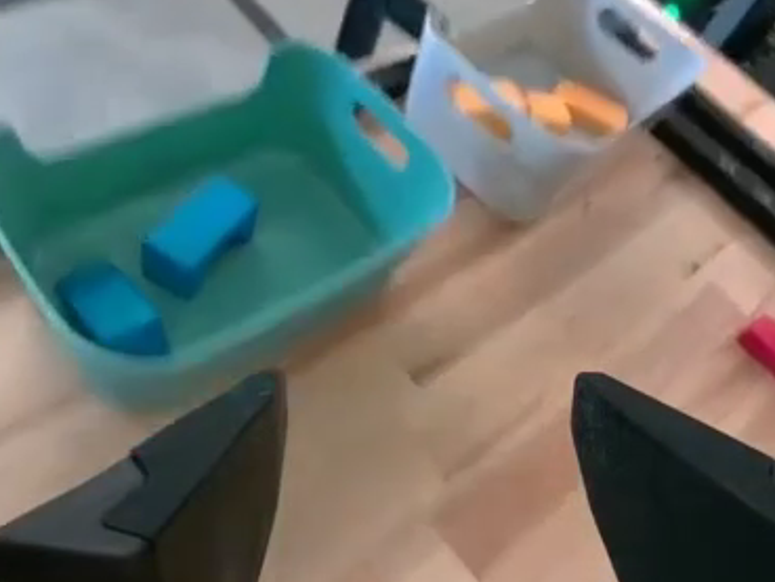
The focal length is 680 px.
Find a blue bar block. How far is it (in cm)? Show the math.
Location: (211, 225)
Edge pixels: (153, 283), (245, 191)
Apparent span = sqrt((245 - 153)**2 + (283 - 191)**2) = 130 px
Real span ~ 6.8 cm
Depth = focal length * real span / apparent span = 680 * 6.8 / 130 = 35.6 cm
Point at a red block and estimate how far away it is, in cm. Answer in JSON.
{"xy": [769, 345], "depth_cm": 43.7}
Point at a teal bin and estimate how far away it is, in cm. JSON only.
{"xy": [74, 204], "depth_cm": 35.0}
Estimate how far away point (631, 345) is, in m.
0.42
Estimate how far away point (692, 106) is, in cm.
56.6
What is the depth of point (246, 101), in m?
0.39
